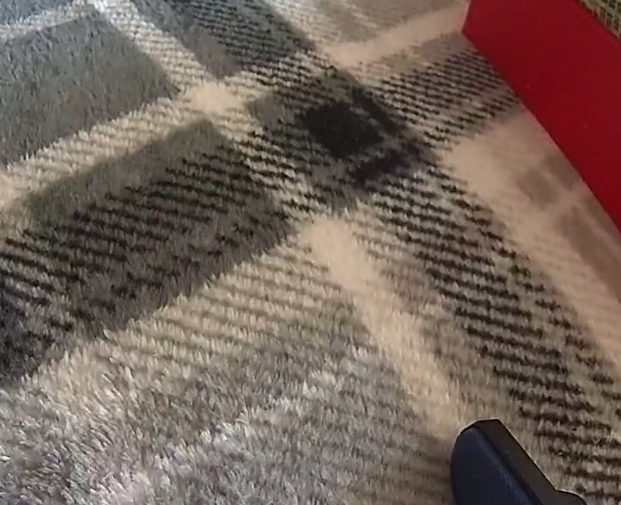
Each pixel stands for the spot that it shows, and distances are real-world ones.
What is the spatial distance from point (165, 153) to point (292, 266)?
0.043 meters

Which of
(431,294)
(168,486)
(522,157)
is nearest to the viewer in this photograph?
(168,486)

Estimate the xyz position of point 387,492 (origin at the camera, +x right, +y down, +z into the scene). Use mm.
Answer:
(15, 42, 104)

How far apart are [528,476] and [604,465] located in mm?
53

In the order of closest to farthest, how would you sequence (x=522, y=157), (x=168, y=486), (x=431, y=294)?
(x=168, y=486), (x=431, y=294), (x=522, y=157)

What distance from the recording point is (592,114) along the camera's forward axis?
0.155 meters

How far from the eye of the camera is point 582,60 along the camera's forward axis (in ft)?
0.502

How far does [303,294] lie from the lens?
0.126m

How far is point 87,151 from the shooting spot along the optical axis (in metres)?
0.140

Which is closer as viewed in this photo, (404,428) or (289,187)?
(404,428)

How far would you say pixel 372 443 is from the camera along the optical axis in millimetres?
110

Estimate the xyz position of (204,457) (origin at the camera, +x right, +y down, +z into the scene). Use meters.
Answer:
(-0.017, 0.036, 0.102)

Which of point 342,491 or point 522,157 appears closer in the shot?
point 342,491

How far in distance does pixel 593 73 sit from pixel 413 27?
0.067 metres

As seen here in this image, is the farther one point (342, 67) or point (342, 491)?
point (342, 67)

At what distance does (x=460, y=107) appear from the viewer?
173 millimetres

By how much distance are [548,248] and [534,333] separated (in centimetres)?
2.6

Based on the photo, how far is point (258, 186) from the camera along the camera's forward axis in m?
0.142

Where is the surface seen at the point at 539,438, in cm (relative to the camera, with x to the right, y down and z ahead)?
(4.8, 3.7, 11.6)

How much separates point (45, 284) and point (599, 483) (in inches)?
4.79

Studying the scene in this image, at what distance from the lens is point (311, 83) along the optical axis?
168 millimetres

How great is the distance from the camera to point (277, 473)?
0.337 feet

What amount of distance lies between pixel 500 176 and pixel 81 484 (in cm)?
12.4
